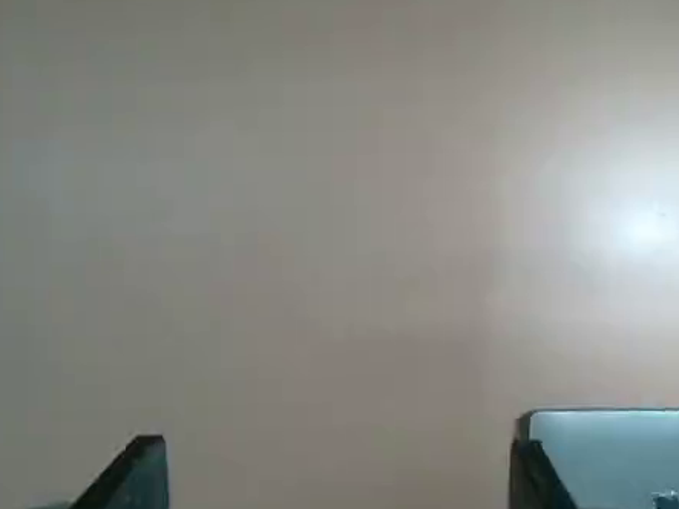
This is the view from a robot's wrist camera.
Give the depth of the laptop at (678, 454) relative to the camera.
61.8 centimeters.
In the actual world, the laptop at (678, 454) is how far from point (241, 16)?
65.9 centimeters.
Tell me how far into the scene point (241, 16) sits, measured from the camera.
62.4 centimeters.
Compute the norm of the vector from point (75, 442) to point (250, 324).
23.0 centimeters.
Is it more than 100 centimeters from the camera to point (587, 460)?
No.
